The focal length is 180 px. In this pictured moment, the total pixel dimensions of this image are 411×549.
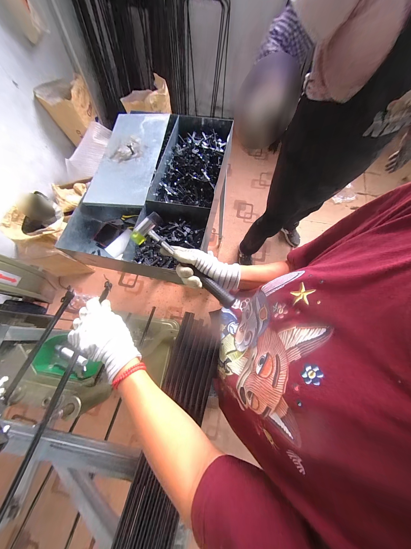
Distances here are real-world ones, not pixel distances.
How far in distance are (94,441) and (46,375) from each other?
206 mm

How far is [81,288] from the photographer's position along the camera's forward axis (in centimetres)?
143.2

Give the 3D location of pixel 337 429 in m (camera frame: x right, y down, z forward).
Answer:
(0.093, 0.109, 0.126)

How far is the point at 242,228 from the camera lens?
5.040 ft

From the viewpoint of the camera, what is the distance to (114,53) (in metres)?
1.576

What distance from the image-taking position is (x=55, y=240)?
3.756 feet

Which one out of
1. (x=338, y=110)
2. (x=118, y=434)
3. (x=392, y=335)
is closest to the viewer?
(x=392, y=335)

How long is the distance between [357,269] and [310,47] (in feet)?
2.080

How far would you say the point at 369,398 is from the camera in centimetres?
12.0

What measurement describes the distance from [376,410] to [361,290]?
0.091 m

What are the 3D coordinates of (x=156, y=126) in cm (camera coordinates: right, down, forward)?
(-17.5, -52.7, 63.6)

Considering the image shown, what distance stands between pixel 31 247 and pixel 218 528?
146.5cm

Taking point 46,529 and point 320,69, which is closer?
point 320,69

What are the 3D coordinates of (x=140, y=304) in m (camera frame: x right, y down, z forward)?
(-0.505, 0.229, 1.384)

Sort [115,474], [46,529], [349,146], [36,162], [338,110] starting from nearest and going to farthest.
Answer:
[115,474] → [338,110] → [349,146] → [46,529] → [36,162]

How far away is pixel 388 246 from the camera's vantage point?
0.551ft

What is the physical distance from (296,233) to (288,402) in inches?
59.70

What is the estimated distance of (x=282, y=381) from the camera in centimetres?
17.2

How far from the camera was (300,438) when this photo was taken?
144 millimetres

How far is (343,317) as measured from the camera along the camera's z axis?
162 mm

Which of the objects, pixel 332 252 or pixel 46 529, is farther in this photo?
pixel 46 529

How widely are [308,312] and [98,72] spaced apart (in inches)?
105.48

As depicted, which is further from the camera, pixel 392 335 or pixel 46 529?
pixel 46 529
